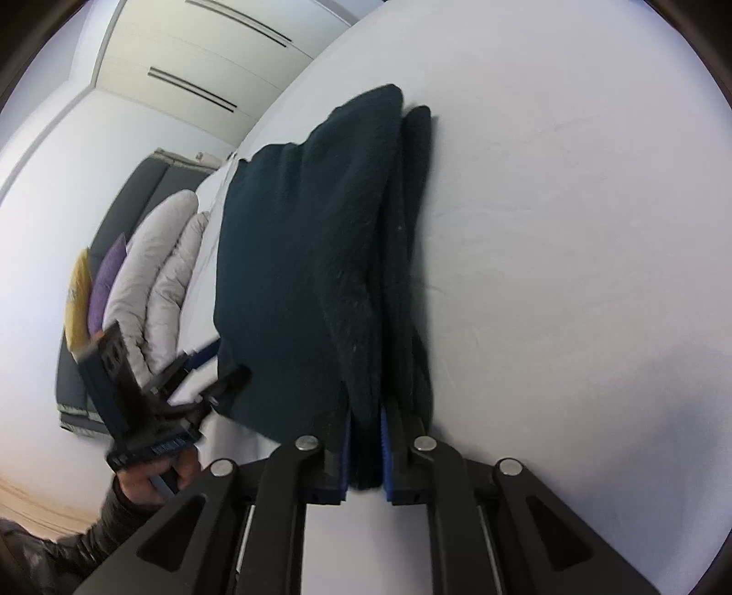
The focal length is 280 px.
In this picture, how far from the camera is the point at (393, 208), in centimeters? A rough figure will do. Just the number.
13
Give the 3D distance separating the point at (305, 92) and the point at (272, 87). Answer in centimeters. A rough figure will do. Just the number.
173
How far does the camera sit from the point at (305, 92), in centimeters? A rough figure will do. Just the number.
57
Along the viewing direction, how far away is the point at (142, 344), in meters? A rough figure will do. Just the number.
0.70
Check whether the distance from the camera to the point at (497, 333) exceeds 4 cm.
yes
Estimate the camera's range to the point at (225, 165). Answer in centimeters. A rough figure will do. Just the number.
135
